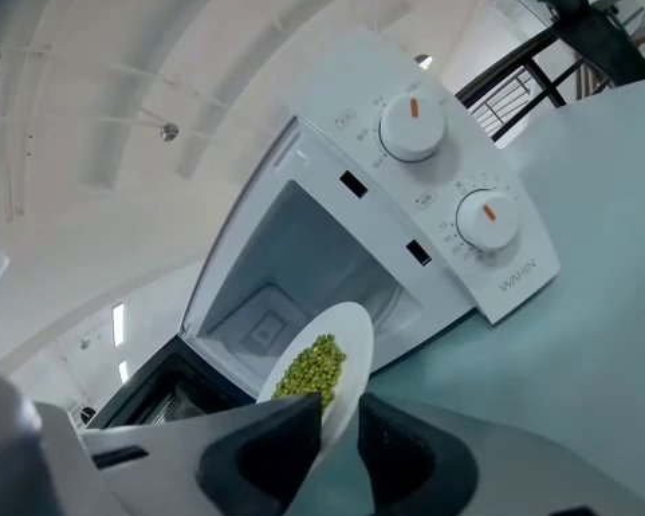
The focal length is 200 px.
(1) Report the depth value at the point at (516, 361). Report lengths in m. Just the number.
Solution: 0.102
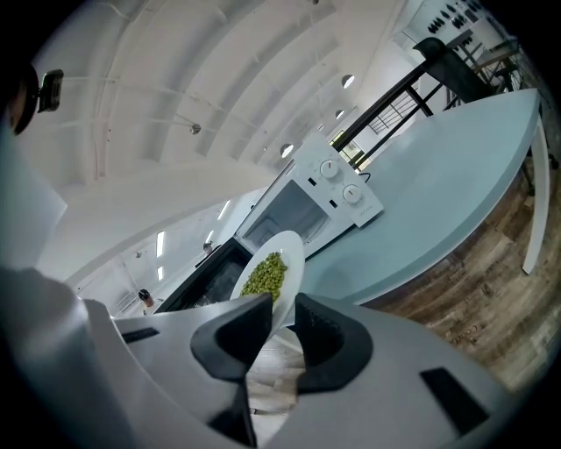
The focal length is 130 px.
(2) Report the depth value at the point at (201, 157). Report lengths in m. Just the number.
Solution: 3.071
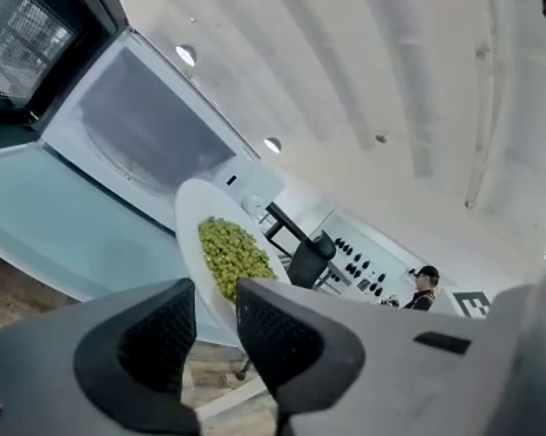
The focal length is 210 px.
(3) Report the depth value at the point at (51, 195). Report lengths in m. Just the number.
Solution: 0.177
